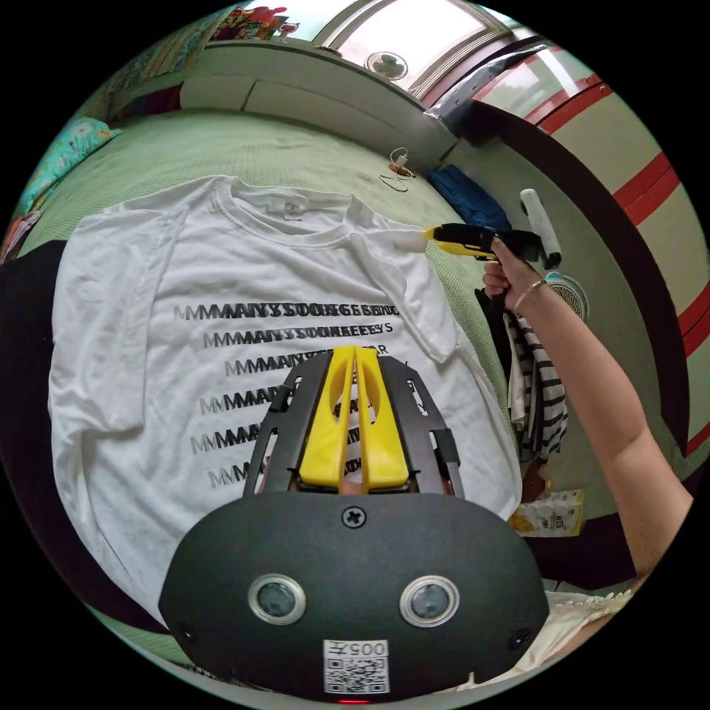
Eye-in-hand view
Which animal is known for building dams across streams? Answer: The beaver is known for building dams across streams.
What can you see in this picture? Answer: A white T-shirt with dark lettering is on a green-covered bed, with a black and yellow gripper in front and a person's arm holding a similar tool on the right.
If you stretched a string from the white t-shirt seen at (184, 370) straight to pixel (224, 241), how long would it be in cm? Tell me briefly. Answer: approx 17.4 cm
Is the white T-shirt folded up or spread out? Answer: Spread out
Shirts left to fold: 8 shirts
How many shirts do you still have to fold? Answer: I still have 8 shirts left to fold.
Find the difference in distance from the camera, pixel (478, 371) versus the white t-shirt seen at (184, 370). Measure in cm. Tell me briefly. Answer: by 23.4 cm
